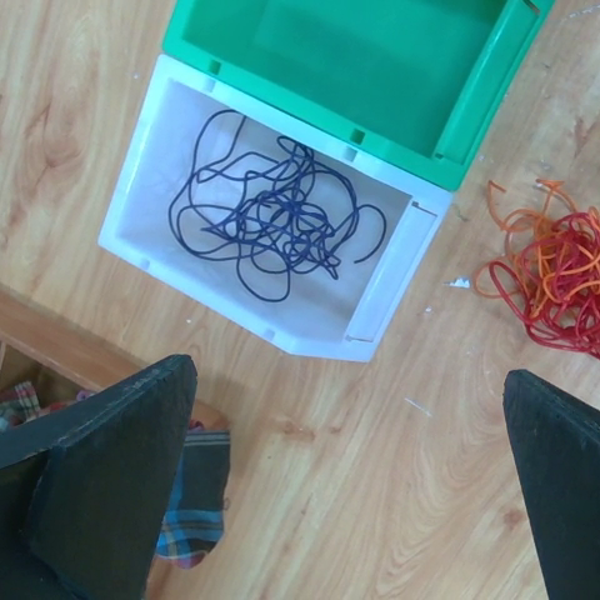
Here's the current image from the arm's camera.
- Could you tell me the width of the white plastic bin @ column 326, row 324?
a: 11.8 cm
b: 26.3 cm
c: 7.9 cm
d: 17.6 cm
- a: 11.8 cm
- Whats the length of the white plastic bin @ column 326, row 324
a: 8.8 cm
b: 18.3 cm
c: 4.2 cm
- b: 18.3 cm
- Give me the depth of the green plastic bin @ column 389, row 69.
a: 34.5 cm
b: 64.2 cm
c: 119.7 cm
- a: 34.5 cm
